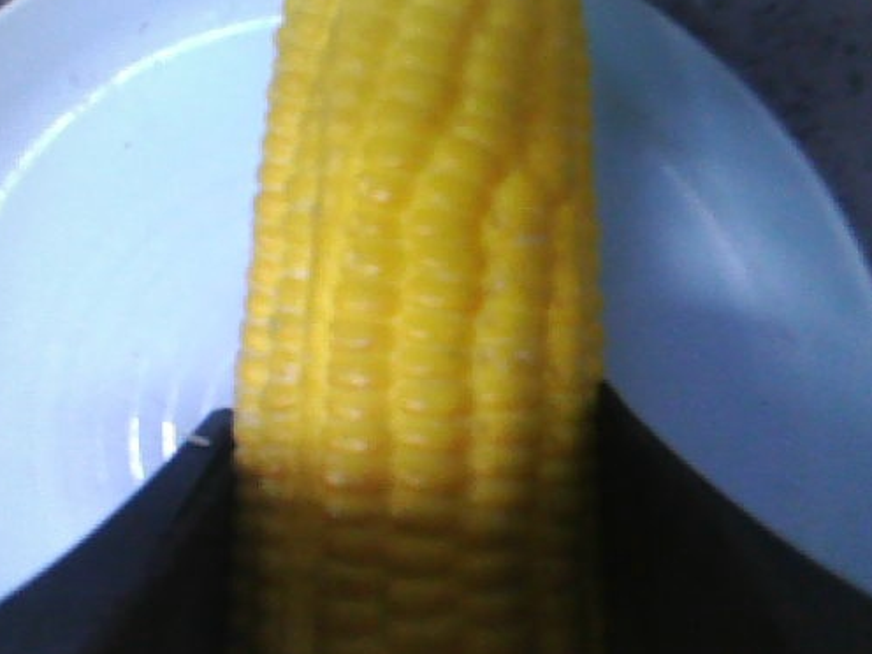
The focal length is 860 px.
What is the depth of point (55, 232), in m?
0.165
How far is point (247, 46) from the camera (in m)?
0.160
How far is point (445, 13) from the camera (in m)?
0.100
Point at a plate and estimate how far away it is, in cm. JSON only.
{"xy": [48, 208], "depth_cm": 16.5}
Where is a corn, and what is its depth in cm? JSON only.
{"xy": [419, 366], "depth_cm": 9.1}
